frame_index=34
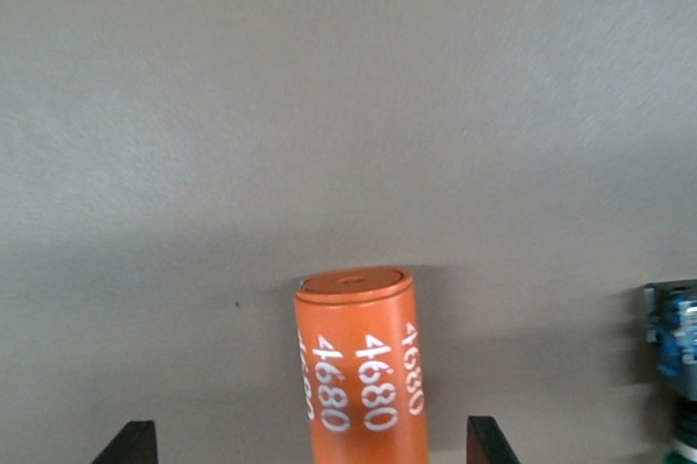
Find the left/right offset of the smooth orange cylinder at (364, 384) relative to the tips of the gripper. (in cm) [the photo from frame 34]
right 1.6

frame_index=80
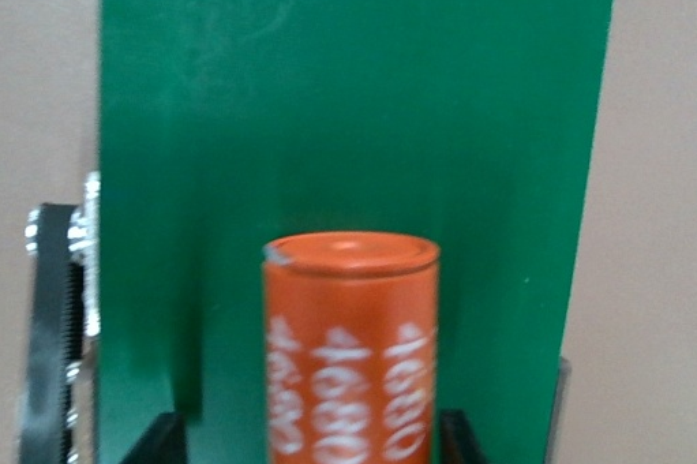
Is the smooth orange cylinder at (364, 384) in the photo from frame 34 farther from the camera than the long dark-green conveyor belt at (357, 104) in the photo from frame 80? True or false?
true

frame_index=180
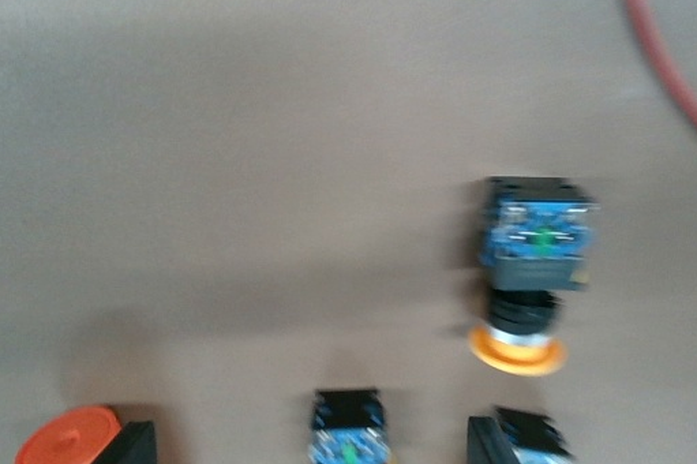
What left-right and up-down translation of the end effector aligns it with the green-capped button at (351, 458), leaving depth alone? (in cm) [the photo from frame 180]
right 1.2 / down 5.1

